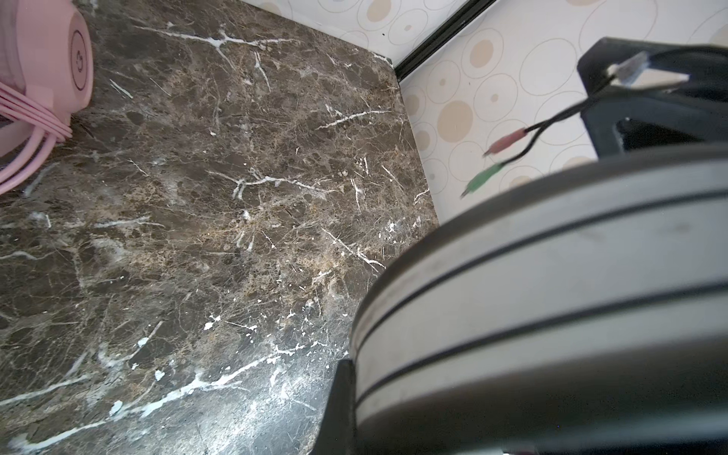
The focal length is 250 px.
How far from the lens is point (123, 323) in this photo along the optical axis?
0.904 ft

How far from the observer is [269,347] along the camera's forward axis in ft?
1.21

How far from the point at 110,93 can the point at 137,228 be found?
0.16m

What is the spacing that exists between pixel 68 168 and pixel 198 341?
22.5 cm

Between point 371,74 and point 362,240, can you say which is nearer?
point 362,240

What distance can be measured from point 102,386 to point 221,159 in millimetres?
278

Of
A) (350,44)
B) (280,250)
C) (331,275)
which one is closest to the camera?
(280,250)

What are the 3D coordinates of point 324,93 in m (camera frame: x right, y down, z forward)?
(-0.076, -0.266, 0.541)

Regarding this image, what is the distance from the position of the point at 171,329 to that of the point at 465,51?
2.737ft

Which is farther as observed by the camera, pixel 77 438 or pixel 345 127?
pixel 345 127

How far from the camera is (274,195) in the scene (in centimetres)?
42.0

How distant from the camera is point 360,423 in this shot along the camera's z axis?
0.210ft

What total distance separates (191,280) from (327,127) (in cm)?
35.9

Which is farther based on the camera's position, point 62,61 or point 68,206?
point 68,206

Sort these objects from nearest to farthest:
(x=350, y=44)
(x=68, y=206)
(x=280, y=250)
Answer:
(x=68, y=206)
(x=280, y=250)
(x=350, y=44)

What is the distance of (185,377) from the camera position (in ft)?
0.99

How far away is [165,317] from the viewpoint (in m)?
0.30

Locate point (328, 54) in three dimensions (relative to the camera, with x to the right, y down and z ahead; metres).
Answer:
(-0.071, -0.365, 0.574)

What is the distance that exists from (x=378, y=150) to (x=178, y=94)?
400mm

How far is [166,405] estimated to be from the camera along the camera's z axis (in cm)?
28.5

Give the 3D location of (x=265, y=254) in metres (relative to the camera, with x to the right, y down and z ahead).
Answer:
(-0.146, 0.038, 0.391)

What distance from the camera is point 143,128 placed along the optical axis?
1.060 ft

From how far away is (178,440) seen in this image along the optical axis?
28.6 cm
